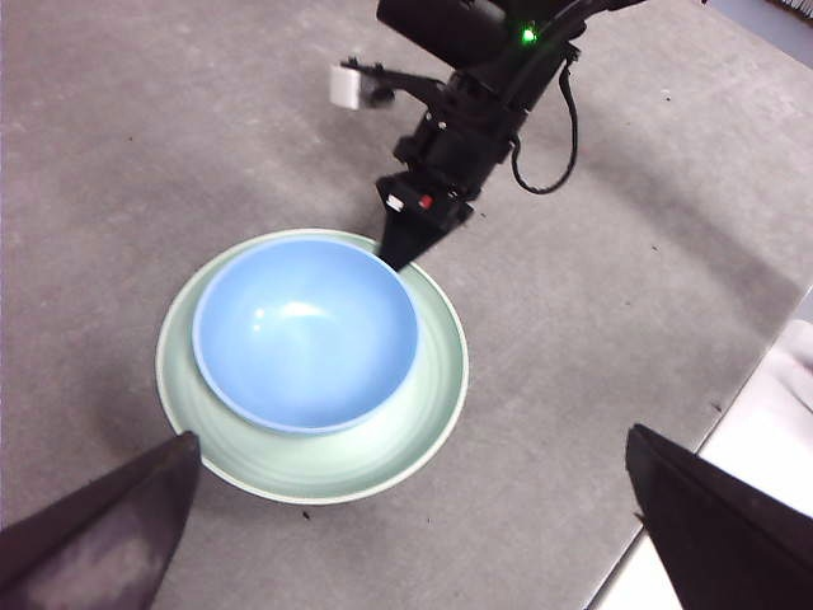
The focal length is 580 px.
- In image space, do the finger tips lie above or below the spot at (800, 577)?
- Above.
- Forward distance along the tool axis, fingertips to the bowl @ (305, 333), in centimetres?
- 27.9 centimetres.
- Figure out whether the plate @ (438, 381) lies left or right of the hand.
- Right.
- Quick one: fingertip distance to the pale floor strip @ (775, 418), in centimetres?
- 43.7 centimetres.
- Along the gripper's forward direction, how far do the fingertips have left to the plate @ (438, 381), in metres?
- 0.244 metres.
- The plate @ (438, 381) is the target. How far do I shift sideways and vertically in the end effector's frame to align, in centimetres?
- 1.4 centimetres right, 11.5 centimetres down.
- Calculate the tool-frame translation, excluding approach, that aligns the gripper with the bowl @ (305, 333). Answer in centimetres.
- 8.1 centimetres left, 9.4 centimetres down.
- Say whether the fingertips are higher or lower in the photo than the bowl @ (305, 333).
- Lower.
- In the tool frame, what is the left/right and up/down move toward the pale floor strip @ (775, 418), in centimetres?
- 28.0 centimetres right, 17.1 centimetres down.
